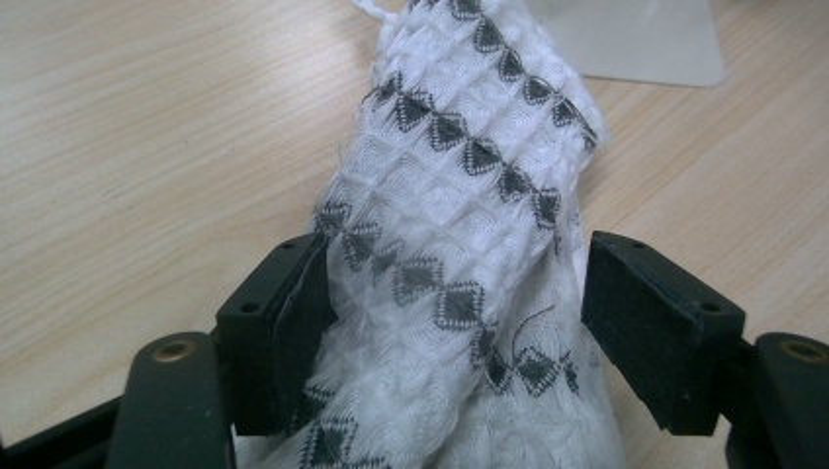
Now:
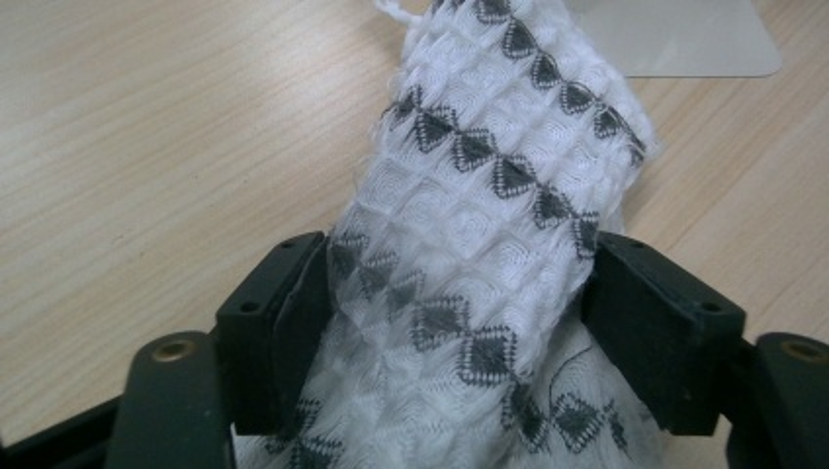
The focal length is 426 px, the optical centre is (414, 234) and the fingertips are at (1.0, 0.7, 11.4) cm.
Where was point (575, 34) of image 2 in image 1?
[537, 35]
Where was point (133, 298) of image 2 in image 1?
[121, 244]
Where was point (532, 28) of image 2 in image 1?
[500, 26]
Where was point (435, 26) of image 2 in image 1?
[413, 21]
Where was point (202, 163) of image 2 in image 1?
[194, 129]
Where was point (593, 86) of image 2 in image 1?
[552, 81]
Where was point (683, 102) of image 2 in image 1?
[636, 106]
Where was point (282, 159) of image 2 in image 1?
[269, 130]
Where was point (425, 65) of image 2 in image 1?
[405, 54]
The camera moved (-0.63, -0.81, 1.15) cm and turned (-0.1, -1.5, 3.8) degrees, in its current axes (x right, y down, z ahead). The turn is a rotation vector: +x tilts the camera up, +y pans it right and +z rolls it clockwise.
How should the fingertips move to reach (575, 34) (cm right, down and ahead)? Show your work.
In image 1: (537, 35)
Lens distortion: small
Corrected for the turn = (537, 35) rotated by (0.1, 1.5, -3.8) degrees = (536, 24)
Parallax in x = 536 - 575 = -39 px
Pixels from centre = 536 - 414 = 122 px
Depth = (focal length * move right - pixels from centre * move ahead) / parallax = (426 * (-0.63) - 122 * 1.15) / (-39) = (-268.38 - 140.3) / (-39) = -408.68 / (-39) = 10.5 cm
Right of the camera = (x - centre x) * depth / focal length = (575 - 414) * 10.5 / 426 = 4.0 cm
Down from the camera = (y - centre y) * depth / focal length = (34 - 234) * 10.5 / 426 = -4.9 cm
From the fingertips = (right, down, depth) - fingertips = (4.0, -4.9, 10.5) - (1.0, 0.7, 11.4) = (3.0, -5.6, -0.9) cm
If I closed now, would that point be between the fingertips? no
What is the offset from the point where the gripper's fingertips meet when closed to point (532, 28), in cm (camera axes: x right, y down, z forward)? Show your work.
In image 1: (500, 26)
Lens distortion: small
Corrected for the turn = (500, 26) rotated by (0.1, 1.5, -3.8) degrees = (498, 18)
Parallax in x = 498 - 532 = -34 px
Pixels from centre = 498 - 414 = 84 px
Depth = (focal length * move right - pixels from centre * move ahead) / parallax = (426 * (-0.63) - 84 * 1.15) / (-34) = (-268.38 - 96.6) / (-34) = -364.98 / (-34) = 10.7 cm
Right of the camera = (x - centre x) * depth / focal length = (532 - 414) * 10.7 / 426 = 3.0 cm
Down from the camera = (y - centre y) * depth / focal length = (28 - 234) * 10.7 / 426 = -5.2 cm
From the fingertips = (right, down, depth) - fingertips = (3.0, -5.2, 10.7) - (1.0, 0.7, 11.4) = (2.0, -5.9, -0.7) cm
If I closed now, would that point be between the fingertips? no
